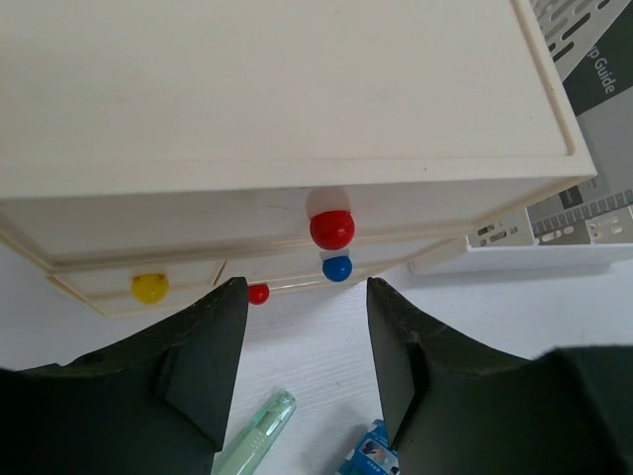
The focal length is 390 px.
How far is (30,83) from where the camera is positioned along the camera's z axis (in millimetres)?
101

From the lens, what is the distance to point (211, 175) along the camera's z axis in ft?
0.364

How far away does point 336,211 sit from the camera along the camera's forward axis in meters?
0.157

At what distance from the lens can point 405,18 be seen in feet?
0.525

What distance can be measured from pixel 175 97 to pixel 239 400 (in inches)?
10.48

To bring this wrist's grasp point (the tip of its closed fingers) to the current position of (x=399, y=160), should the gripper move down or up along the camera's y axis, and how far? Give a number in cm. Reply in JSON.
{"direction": "up", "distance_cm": 4.5}

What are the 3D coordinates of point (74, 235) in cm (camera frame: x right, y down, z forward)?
(-7.8, -0.3, 12.3)

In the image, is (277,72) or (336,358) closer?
(277,72)

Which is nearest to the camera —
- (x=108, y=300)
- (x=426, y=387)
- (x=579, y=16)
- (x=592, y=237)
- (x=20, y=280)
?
(x=426, y=387)

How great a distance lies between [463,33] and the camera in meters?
0.170

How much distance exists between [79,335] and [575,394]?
334 millimetres

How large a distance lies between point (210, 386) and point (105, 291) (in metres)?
0.139

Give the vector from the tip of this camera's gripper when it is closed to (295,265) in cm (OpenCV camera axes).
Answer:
(-1.0, -0.2, 9.9)

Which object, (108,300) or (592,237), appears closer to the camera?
(108,300)

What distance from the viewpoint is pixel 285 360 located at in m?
0.338

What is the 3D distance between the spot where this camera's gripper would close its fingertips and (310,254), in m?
0.078

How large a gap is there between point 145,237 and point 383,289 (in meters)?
0.087

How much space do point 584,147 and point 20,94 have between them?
0.210m

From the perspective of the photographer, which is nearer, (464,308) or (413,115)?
(413,115)

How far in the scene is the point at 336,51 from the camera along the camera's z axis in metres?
0.142

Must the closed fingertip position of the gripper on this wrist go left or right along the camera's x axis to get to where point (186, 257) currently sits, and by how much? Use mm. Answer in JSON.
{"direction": "left", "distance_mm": 54}

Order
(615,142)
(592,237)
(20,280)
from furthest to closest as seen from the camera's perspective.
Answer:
(592,237), (615,142), (20,280)

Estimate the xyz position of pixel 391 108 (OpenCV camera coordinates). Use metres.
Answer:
(0.027, -0.050, 0.143)

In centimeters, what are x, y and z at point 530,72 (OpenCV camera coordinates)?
(9.9, -7.9, 17.9)

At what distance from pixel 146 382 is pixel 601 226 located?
0.492m

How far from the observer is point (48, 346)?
0.926 ft

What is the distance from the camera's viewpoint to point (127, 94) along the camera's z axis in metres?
0.109
